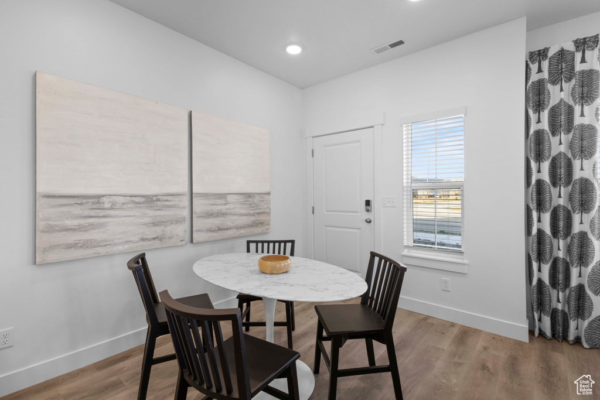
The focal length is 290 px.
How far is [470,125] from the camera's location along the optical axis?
9.04 feet

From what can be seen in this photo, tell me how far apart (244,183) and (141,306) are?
1491mm

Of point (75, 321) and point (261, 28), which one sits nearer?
point (75, 321)

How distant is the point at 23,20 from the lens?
73.2 inches

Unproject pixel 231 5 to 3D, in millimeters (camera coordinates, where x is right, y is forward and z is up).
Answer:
(-539, 2297, 1524)

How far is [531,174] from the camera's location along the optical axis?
2584 millimetres

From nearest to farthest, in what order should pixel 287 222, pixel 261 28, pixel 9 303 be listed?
1. pixel 9 303
2. pixel 261 28
3. pixel 287 222

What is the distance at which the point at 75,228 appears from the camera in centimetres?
203

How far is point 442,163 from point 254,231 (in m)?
2.10

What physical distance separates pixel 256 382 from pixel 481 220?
2.46m

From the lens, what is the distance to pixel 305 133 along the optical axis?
4066 mm

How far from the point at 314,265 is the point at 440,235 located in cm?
154

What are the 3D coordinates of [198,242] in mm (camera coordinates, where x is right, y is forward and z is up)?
(-959, 2766, -398)

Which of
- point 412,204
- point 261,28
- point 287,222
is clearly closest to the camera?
point 261,28

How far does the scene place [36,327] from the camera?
1.91 meters

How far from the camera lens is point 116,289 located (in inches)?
88.9

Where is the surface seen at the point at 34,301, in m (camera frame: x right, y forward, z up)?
(-1.72, 1.90, -0.66)

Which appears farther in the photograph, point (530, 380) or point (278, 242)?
point (278, 242)

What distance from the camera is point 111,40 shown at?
2238mm

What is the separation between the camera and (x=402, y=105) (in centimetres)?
319

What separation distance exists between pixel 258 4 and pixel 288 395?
2.61 metres

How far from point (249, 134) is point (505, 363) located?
302cm

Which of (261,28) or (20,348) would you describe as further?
(261,28)
